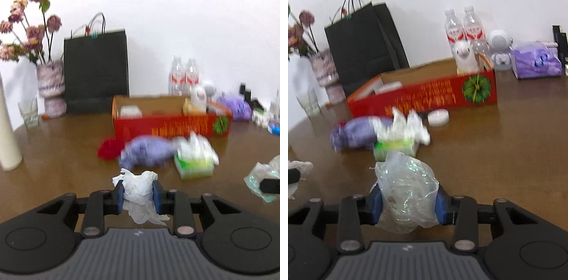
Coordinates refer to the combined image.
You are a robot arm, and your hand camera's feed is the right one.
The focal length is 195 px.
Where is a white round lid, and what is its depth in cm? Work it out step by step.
Location: (438, 117)
Edges: (427, 120), (449, 116)
Size in the image = √((449 - 427)² + (120 - 116)²) = 22 px
Real size ≈ 4.0 cm
Depth = focal length · real size / size in the image = 195 · 4.0 / 22 = 35.5 cm
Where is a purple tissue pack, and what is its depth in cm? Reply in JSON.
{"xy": [536, 59], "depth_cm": 39.2}
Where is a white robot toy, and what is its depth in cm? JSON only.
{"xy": [500, 50], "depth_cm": 51.0}
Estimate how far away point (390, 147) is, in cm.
28.5
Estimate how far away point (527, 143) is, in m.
0.227
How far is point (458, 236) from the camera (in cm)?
6.2
